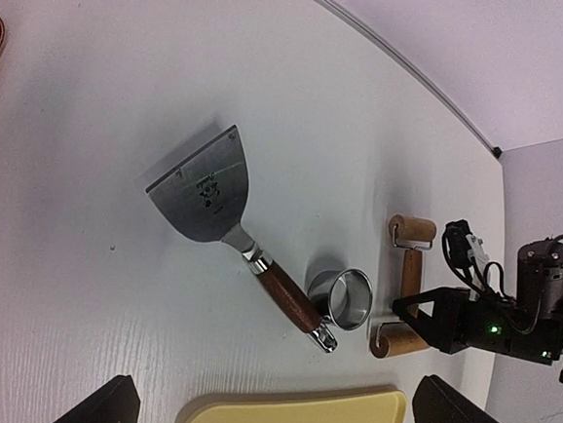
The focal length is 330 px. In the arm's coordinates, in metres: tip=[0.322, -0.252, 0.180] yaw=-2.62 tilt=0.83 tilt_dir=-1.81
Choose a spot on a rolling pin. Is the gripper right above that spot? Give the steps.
Rolling pin: at (405, 283)
Spot straight below the gripper: (143, 316)
Error right in the picture ≈ 0.308 m
Error up in the picture ≈ 0.017 m
Picture right, in the arm's axes = (cos(yaw), sin(yaw)) = (cos(-2.62), sin(-2.62)) = (-0.867, -0.498)
Picture up, in the arm's axes = (-sin(yaw), cos(yaw)) = (0.498, -0.867)
Move = error right · picture right + error up · picture up = 0.308 · (-0.867, -0.498) + 0.017 · (0.498, -0.867) = (-0.259, -0.168) m
Target = tip + move = (0.322, -0.252) + (-0.259, -0.168) = (0.063, -0.420) m
Length of the move = √((-0.259)² + (-0.168)²) = 0.309 m
Lined up (within 0.02 m)? 0.309 ≥ 0.02, so no
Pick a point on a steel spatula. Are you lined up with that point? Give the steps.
Steel spatula: at (203, 185)
Spot straight below the gripper: (143, 316)
Error right in the picture ≈ 0.039 m
Error up in the picture ≈ 0.101 m
Picture right, in the arm's axes = (cos(yaw), sin(yaw)) = (cos(-2.62), sin(-2.62)) = (-0.867, -0.498)
Picture up, in the arm's axes = (-sin(yaw), cos(yaw)) = (0.498, -0.867)
Move = error right · picture right + error up · picture up = 0.039 · (-0.867, -0.498) + 0.101 · (0.498, -0.867) = (0.016, -0.107) m
Target = tip + move = (0.322, -0.252) + (0.016, -0.107) = (0.338, -0.359) m
Length of the move = √(0.016² + (-0.107)²) = 0.108 m
Lined up (within 0.02 m)? 0.108 ≥ 0.02, so no
